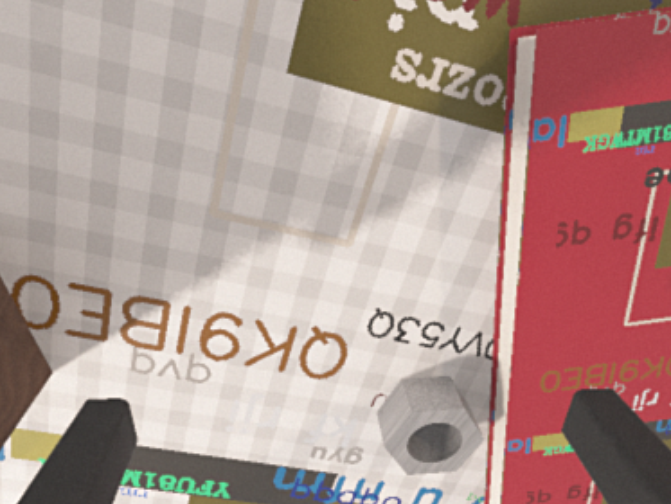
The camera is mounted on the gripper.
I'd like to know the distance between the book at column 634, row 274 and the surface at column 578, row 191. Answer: 1.1 inches
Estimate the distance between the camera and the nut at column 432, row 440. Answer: 5.8 inches
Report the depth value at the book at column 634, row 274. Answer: 4.6 inches
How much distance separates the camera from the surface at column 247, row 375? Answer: 5.4 inches
